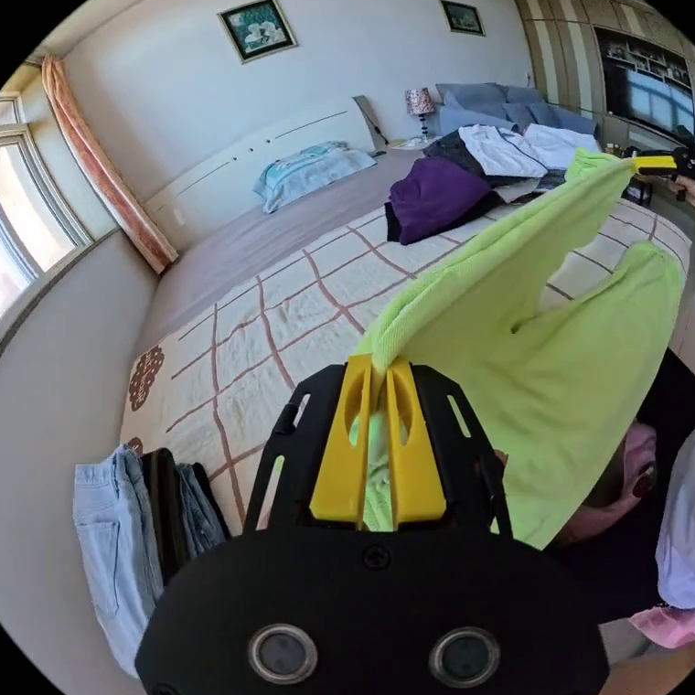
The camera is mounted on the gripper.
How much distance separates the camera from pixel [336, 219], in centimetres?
99.1
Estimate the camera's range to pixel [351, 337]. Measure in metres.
0.523
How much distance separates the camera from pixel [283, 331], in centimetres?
61.3
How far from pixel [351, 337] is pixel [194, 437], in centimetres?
41.6
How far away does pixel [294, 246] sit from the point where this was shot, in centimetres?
94.6
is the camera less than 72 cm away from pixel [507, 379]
yes
